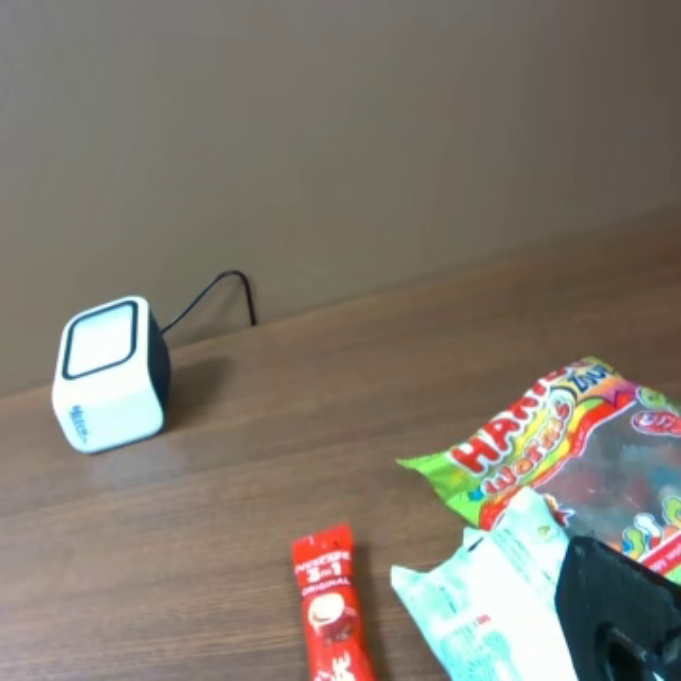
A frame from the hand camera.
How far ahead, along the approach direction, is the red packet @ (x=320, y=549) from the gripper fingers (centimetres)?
17.9 centimetres.
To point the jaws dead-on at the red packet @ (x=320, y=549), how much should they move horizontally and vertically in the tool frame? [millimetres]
Go 30 millimetres to the right and 166 millimetres down.
